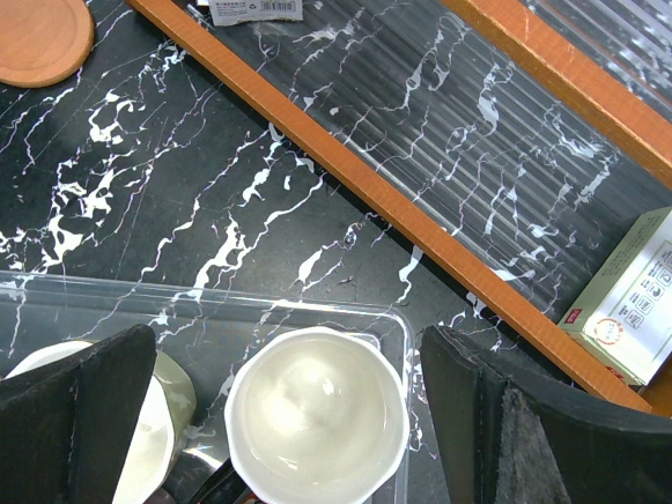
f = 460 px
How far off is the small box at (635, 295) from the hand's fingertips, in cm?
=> 26.5 cm.
